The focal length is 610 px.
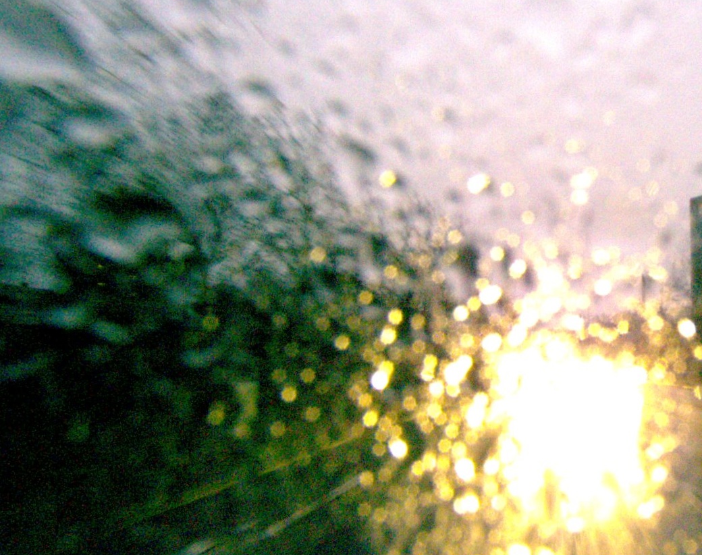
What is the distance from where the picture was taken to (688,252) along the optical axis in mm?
31268

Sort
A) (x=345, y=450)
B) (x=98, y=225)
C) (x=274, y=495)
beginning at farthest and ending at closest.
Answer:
(x=98, y=225) → (x=345, y=450) → (x=274, y=495)

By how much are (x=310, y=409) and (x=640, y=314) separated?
2983cm

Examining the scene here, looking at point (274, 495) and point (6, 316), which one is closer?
point (274, 495)

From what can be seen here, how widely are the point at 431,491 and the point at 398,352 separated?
25217 mm

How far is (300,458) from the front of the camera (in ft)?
37.8

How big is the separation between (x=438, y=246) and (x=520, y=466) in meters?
22.3

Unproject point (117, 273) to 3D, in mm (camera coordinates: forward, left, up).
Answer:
(17783, 5299, -46)

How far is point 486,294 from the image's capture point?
57499 mm

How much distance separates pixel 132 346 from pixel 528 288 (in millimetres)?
47710

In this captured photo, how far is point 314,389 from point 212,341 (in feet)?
14.8

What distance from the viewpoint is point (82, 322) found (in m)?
14.8

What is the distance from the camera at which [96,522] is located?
25.1ft

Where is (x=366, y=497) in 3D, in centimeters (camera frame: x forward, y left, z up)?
(806, -18, -283)

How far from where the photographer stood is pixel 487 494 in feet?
24.1

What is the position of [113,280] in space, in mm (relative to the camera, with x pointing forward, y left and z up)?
(15449, 4699, -184)

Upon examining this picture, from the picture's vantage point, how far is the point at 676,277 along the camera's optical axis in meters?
30.0

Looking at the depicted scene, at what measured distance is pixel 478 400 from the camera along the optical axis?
2679 centimetres

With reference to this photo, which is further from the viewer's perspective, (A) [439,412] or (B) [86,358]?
(A) [439,412]

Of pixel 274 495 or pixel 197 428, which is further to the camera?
pixel 197 428

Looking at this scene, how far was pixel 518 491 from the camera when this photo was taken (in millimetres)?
7391

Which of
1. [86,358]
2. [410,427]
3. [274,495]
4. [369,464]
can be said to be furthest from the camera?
[410,427]

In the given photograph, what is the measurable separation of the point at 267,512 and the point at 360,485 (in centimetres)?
159
